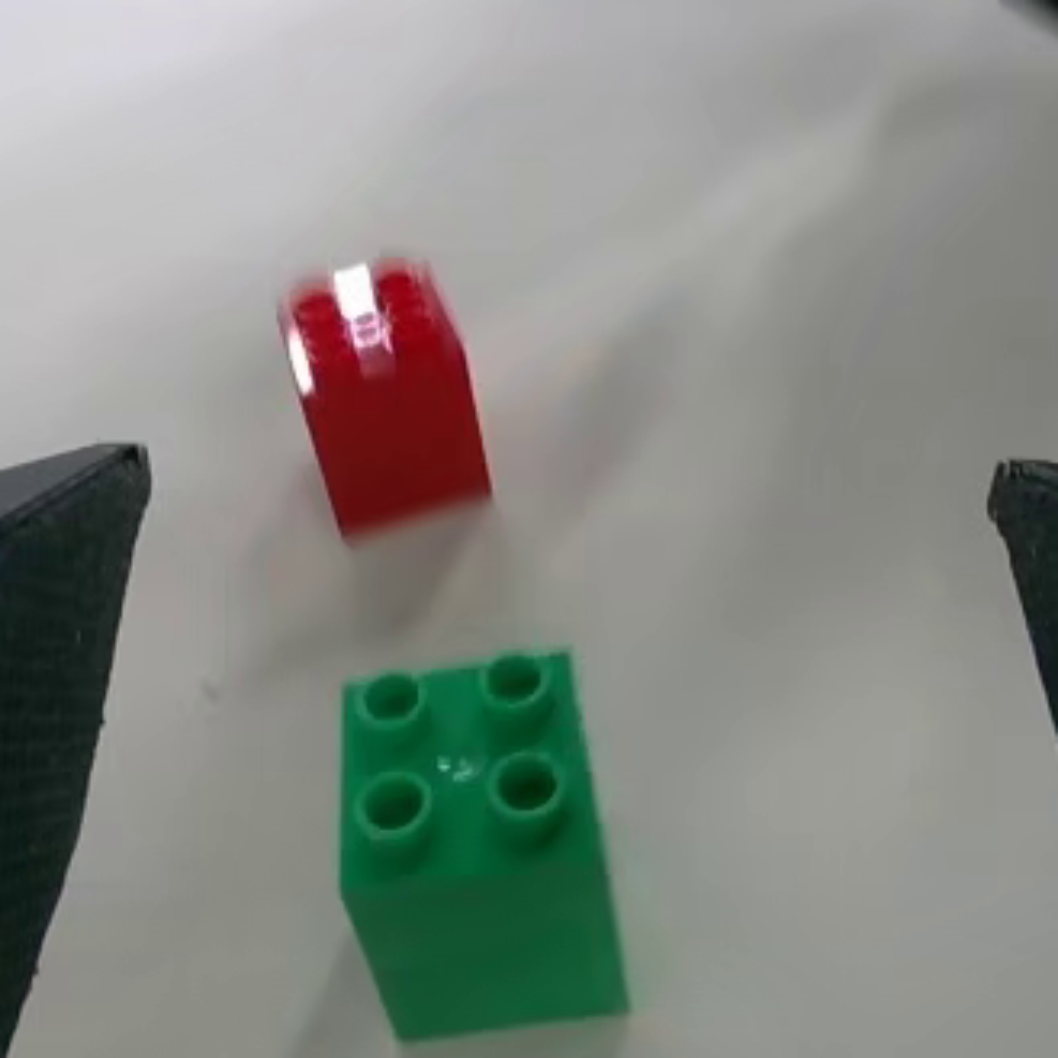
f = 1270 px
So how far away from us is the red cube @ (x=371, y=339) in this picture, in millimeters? 231 mm
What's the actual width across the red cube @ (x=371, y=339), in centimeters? 3 cm
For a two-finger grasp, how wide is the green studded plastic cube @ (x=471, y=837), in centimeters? 3 cm
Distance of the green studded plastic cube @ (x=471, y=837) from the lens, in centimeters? 14 cm
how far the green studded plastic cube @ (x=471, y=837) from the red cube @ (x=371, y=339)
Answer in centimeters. 11 cm
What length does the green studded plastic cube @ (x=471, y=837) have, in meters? 0.05 m
